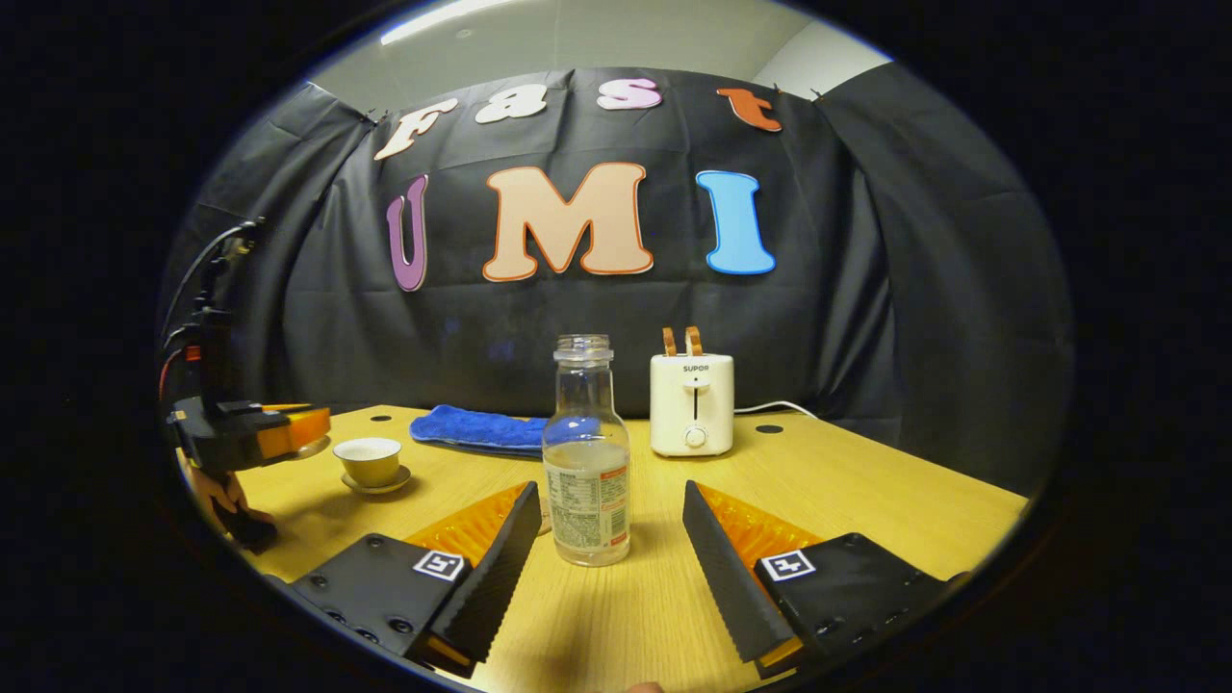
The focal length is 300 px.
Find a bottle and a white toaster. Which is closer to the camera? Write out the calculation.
Bottle: pixel (583, 429), depth ~ 20.3 cm
White toaster: pixel (690, 378), depth ~ 46.4 cm
Compare the depths: 20.3 < 46.4
Closer to the camera: bottle
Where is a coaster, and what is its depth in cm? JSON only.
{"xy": [404, 473], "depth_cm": 31.4}
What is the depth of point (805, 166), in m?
0.648
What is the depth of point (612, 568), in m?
0.200
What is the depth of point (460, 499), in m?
0.308
